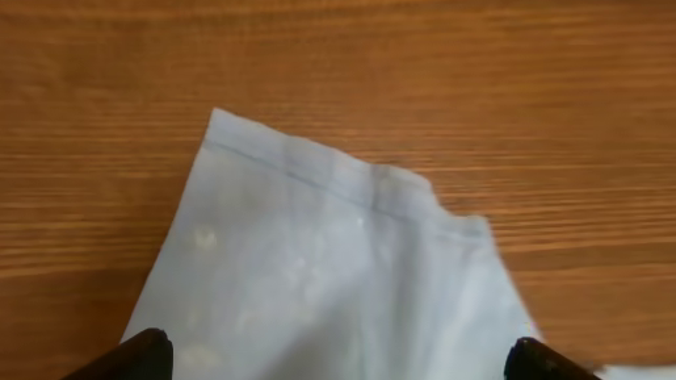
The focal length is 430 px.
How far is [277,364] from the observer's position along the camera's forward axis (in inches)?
7.37

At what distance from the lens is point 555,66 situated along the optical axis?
255 mm

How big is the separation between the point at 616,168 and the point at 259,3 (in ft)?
0.73

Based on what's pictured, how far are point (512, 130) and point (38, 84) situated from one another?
0.24 m

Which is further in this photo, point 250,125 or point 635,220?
point 635,220

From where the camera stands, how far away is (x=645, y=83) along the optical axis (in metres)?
0.27

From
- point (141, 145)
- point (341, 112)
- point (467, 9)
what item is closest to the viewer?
point (141, 145)

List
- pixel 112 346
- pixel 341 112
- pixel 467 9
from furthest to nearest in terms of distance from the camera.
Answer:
pixel 467 9, pixel 341 112, pixel 112 346

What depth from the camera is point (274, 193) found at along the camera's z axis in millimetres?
205

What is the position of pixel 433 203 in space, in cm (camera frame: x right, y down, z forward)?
(4.9, 0.7, 21.9)

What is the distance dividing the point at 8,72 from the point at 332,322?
7.39 inches

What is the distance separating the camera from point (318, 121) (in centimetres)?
21.9

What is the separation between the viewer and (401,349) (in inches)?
7.82

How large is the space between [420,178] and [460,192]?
0.02 meters

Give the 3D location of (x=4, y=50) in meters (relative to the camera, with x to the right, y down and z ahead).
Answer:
(-0.154, -0.064, 0.198)

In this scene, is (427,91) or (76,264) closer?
(76,264)

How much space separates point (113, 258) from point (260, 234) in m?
0.06

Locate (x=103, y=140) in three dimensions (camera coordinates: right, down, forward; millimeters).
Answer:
(-108, -23, 197)

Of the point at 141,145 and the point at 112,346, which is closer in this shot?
the point at 112,346

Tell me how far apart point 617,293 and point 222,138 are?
22.4 centimetres

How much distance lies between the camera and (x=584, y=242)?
23.1 cm

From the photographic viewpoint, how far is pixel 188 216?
0.20 m

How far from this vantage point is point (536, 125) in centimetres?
24.3
